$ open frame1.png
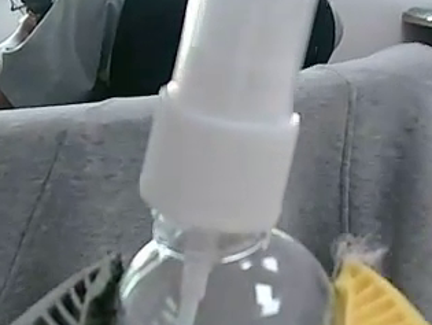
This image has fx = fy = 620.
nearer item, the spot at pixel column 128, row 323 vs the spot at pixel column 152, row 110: spot at pixel column 128, row 323
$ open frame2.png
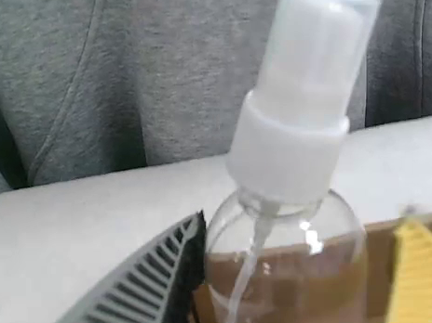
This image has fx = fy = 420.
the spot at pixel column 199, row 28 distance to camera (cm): 25
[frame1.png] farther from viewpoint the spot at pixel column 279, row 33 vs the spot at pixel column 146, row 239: spot at pixel column 146, row 239
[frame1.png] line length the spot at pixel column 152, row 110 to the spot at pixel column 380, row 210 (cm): 18
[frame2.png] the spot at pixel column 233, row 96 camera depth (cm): 27
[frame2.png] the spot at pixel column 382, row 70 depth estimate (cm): 32
